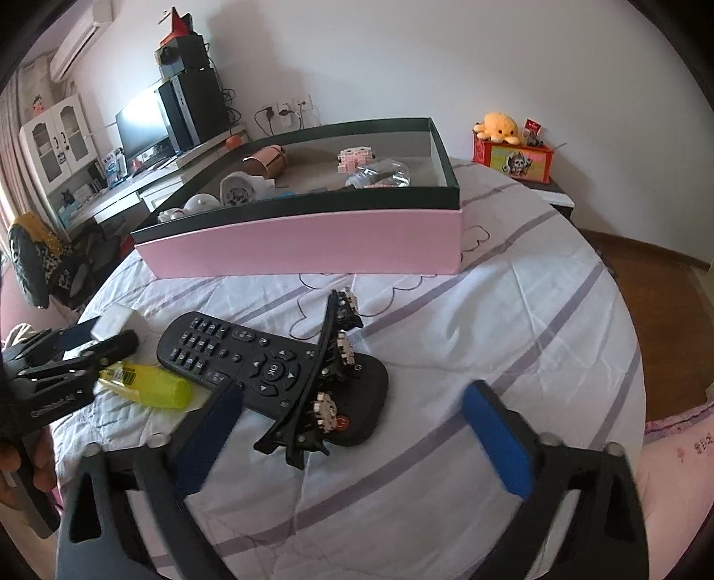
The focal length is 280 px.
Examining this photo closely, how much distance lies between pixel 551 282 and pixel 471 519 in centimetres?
14.3

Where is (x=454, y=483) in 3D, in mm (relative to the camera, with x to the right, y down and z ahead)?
(40, 68, 85)

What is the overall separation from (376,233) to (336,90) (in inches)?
46.78

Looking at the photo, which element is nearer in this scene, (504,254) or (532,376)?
(532,376)

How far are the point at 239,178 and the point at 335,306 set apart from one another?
17.7cm

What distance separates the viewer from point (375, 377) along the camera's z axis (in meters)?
0.120

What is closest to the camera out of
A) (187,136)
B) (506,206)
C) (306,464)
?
(306,464)

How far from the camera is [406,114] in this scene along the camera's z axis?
967 millimetres

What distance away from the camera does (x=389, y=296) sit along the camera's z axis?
0.521 feet

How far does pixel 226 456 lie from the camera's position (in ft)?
0.350

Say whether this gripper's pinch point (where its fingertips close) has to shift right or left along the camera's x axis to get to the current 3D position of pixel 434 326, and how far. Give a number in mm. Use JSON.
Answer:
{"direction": "right", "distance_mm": 42}

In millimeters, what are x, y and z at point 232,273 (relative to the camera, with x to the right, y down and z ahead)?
(-92, -25, 200)

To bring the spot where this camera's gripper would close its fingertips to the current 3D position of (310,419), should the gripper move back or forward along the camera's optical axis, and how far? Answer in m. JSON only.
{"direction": "back", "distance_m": 0.031}

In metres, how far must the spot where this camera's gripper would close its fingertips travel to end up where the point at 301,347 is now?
0.031

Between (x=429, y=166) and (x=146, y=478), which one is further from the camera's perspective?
(x=429, y=166)

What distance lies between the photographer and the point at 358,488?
9.1 cm

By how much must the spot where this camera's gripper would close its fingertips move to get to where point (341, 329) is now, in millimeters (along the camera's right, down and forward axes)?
(-6, -26, 0)

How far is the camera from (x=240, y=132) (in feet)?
3.520

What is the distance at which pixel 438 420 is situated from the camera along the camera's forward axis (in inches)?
4.10

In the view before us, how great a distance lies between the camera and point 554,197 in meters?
0.776

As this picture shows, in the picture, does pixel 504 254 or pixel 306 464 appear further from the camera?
pixel 504 254

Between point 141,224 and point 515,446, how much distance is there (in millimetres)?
311

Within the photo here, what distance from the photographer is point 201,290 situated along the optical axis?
197mm

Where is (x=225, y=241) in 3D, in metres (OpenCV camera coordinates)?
(-0.089, -0.046, 0.177)

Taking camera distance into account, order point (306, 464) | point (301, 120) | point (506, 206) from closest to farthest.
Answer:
point (306, 464)
point (506, 206)
point (301, 120)

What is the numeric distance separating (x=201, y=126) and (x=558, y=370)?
131.1 cm

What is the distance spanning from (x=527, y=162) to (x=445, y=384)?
44.81 inches
